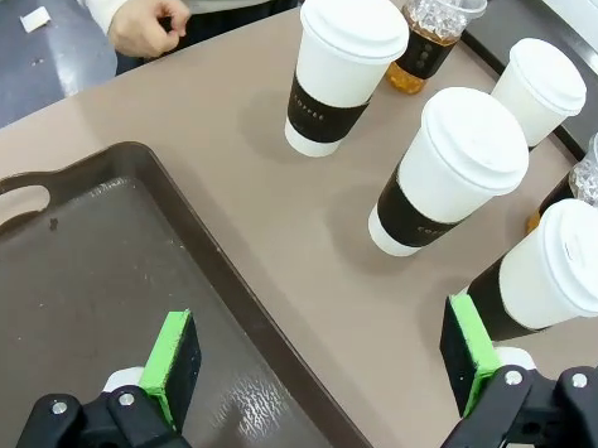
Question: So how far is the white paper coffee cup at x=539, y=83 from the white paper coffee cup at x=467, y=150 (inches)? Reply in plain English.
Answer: In the real scene, the white paper coffee cup at x=539, y=83 and the white paper coffee cup at x=467, y=150 are separated by 5.6 inches, point to point.

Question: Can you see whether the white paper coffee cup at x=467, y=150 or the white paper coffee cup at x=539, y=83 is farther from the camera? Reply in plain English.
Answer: When the white paper coffee cup at x=467, y=150 and the white paper coffee cup at x=539, y=83 are compared by camera distance, the farther is the white paper coffee cup at x=539, y=83.

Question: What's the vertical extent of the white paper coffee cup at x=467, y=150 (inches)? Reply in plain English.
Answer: The white paper coffee cup at x=467, y=150 stands 6.7 inches high.

